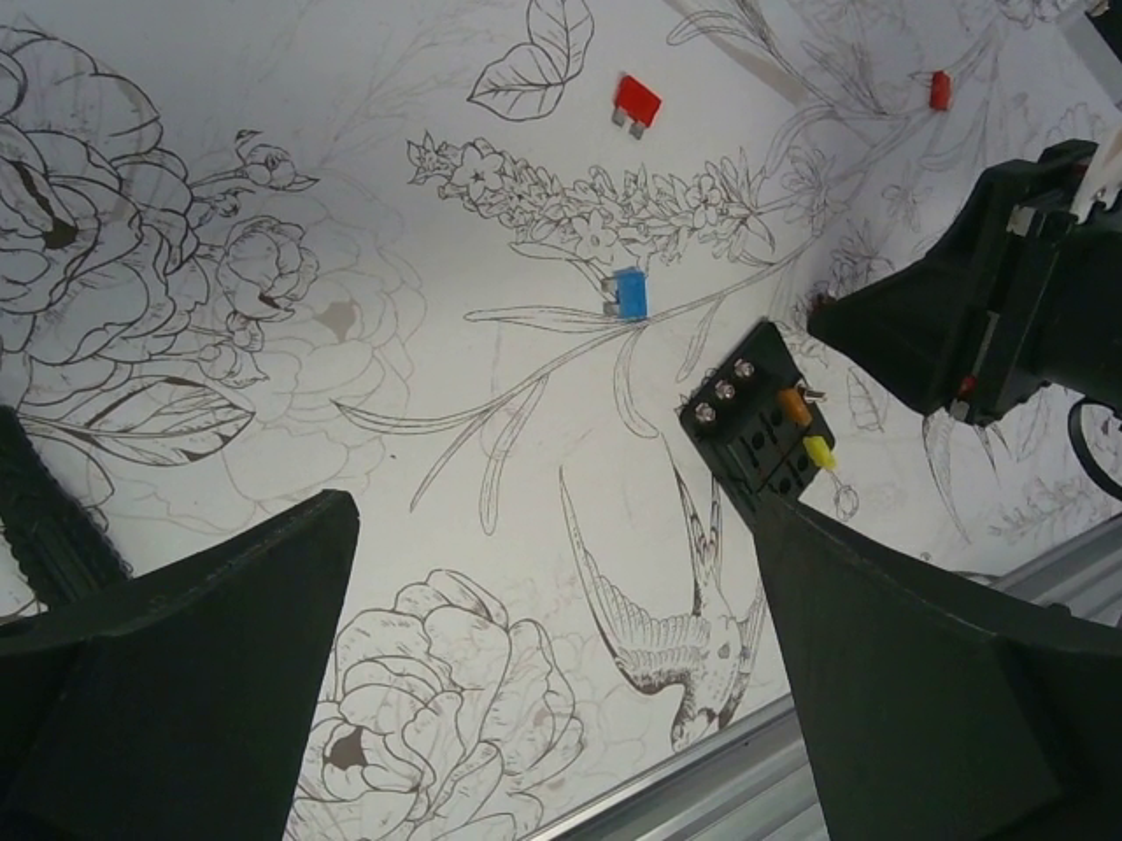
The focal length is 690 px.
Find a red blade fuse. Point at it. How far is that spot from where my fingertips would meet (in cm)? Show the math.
Where the fingertips would meet: pixel (532, 505), depth: about 15.0 cm
Red blade fuse: pixel (637, 104), depth: about 27.4 cm
Ahead = object depth - fingertip depth = 27.4 - 15.0 = 12.4 cm
Right of the fingertips: about 3.6 cm
Down from the fingertips: about -14.6 cm
Total distance = sqrt(ahead^2 + right^2 + down^2) = sqrt(12.4^2 + 3.6^2 + (-14.6)^2) = 19.5 cm
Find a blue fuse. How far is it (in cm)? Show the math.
Pixel: (624, 289)
Edge pixels: (623, 270), (626, 319)
Size in pixels = sqrt((626 - 623)^2 + (319 - 270)^2) = 49 px
Actual size: about 2.0 cm
Depth = focal length * actual size / size in pixels = 690 * 2.0 / 49 = 28.2 cm
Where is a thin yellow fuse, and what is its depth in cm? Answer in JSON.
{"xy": [816, 445], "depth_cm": 32.0}
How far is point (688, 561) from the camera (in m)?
0.323
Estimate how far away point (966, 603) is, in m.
0.084
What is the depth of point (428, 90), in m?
0.233
